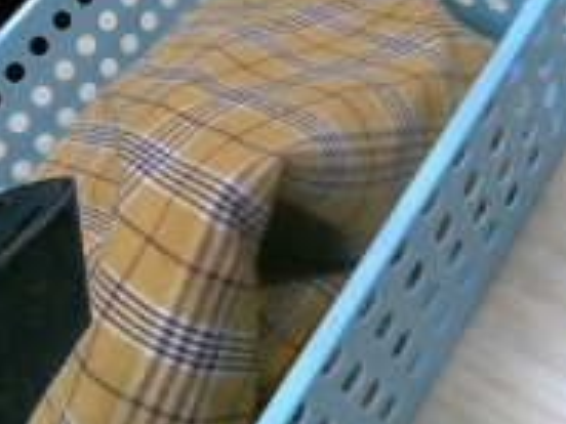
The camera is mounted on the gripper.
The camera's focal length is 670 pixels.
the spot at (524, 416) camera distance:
7.7 inches
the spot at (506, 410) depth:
7.8 inches
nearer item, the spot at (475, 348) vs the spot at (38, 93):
The spot at (475, 348)
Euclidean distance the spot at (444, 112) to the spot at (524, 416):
3.6 inches
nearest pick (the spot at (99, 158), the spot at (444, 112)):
The spot at (444, 112)
